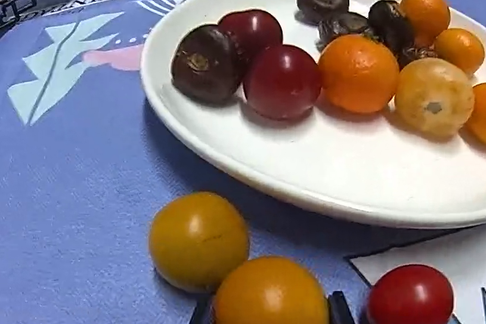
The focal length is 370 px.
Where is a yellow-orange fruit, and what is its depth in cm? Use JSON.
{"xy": [198, 238], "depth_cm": 11.7}
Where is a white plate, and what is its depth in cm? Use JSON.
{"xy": [365, 177], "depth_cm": 16.6}
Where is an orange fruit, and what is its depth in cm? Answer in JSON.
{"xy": [270, 311], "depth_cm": 10.2}
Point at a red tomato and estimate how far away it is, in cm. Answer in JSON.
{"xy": [409, 304], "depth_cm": 11.5}
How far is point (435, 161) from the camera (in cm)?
17.5
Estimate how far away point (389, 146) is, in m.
0.179
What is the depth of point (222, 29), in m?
0.173
